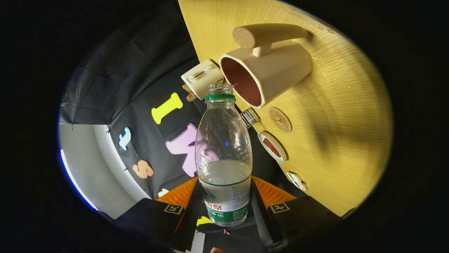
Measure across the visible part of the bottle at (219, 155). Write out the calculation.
Actual size: about 5.6 cm
Opposite edges: (195, 157), (251, 153)
Size in the image = sqrt((251 - 195)^2 + (157 - 153)^2) = 56 px
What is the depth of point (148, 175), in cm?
80.1
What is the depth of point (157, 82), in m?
0.789
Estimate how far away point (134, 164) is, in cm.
80.8
